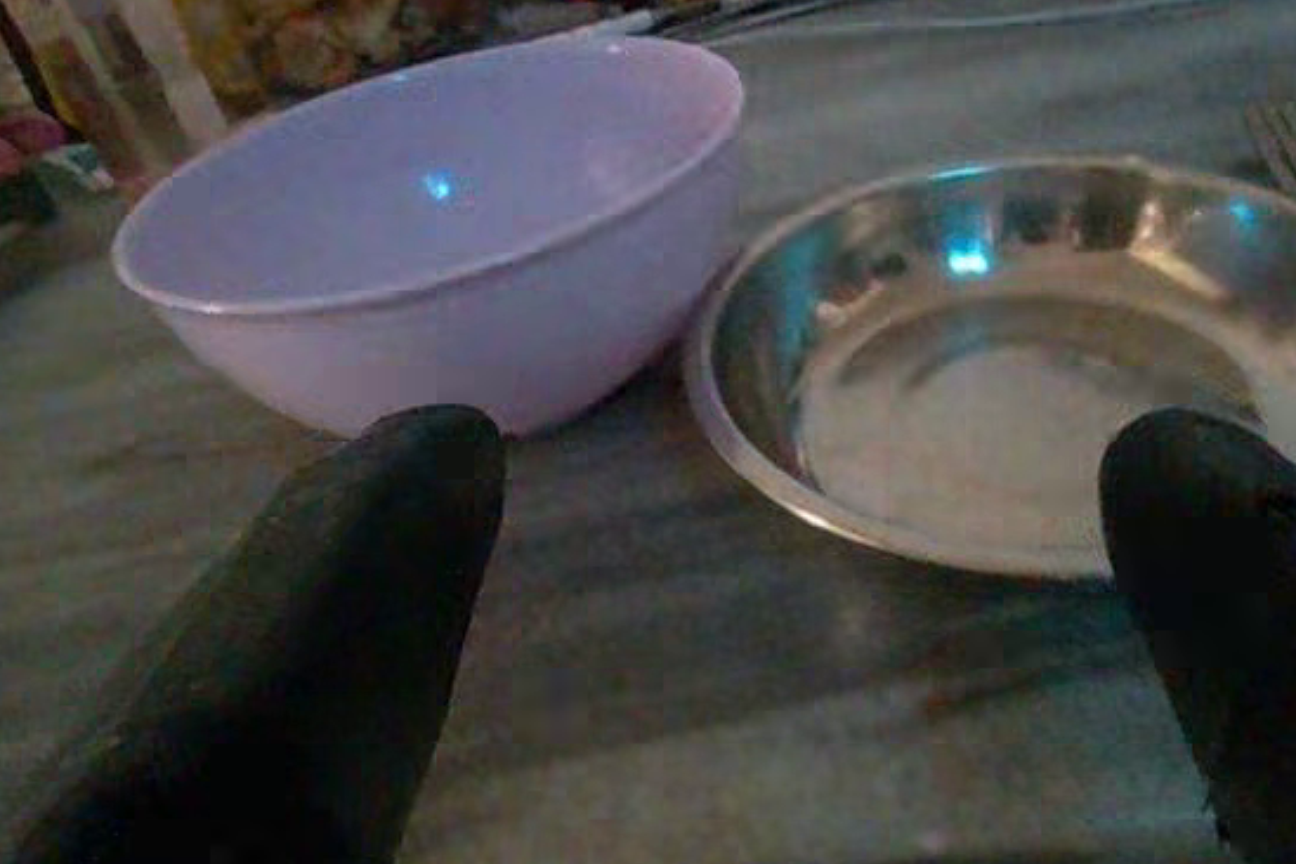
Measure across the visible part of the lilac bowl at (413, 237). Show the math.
Real size ≈ 13.8 cm
Edges: (116, 237), (725, 237)
Size in the image = 725 − 116 = 609 px
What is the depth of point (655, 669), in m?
0.17
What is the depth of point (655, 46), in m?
0.26
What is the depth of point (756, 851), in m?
0.15
